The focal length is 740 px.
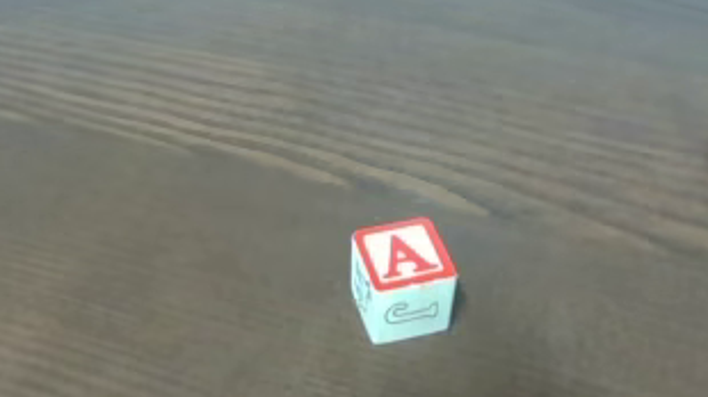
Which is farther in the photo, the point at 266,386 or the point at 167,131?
the point at 167,131

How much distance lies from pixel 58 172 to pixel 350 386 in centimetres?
17.0

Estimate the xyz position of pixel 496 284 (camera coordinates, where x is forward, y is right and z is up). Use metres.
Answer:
(0.286, 0.055, -0.033)

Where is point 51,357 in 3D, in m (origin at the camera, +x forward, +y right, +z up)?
(0.258, -0.107, -0.056)

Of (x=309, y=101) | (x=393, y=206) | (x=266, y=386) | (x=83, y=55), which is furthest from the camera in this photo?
(x=83, y=55)

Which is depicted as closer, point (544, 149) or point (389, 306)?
point (389, 306)

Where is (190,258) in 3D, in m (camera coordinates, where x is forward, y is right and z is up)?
(0.293, -0.065, -0.024)

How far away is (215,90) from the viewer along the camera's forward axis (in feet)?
1.238

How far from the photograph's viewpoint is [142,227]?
0.306m

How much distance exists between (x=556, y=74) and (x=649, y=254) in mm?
129

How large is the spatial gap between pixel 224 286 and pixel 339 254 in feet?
0.153

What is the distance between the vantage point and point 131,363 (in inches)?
10.08

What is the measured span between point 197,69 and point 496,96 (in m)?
0.153

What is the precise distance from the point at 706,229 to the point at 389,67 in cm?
17.4

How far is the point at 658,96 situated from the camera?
1.244 ft

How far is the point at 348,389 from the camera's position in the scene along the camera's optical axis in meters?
0.250

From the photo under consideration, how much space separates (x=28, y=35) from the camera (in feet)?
1.352

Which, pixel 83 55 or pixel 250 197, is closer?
pixel 250 197

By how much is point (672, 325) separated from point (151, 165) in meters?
0.227

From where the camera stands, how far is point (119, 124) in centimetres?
35.6

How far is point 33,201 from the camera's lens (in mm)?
315

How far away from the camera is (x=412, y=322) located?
0.260 m

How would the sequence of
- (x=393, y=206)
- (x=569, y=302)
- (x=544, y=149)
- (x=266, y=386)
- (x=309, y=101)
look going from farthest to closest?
(x=309, y=101), (x=544, y=149), (x=393, y=206), (x=569, y=302), (x=266, y=386)
